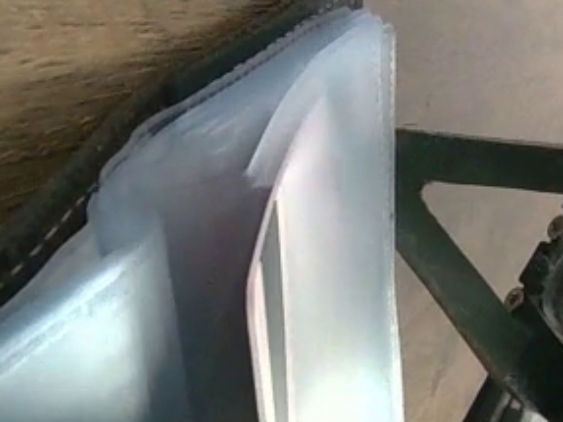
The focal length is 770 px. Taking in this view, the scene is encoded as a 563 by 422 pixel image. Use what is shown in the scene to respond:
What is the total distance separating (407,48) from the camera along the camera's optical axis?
18.0 cm

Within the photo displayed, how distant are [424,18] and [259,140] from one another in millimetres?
106

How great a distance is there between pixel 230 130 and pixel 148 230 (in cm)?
1.7

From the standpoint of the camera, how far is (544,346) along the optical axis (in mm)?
178

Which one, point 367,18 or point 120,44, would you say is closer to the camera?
point 120,44

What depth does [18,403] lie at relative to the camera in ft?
0.24

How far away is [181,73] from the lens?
98mm

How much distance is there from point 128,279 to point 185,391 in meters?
0.02

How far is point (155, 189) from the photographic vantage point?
0.09 m

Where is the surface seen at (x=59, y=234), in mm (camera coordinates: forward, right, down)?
(80, -23, 2)

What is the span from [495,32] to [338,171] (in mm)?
161

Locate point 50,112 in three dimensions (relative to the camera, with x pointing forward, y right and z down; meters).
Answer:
(0.080, -0.024, -0.010)

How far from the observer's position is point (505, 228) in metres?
0.33

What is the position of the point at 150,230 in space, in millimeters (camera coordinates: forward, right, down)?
(86, -15, 2)

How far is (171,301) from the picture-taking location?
0.09 meters

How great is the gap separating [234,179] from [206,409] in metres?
0.03

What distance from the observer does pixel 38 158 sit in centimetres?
7.9

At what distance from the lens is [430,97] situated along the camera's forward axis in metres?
0.20
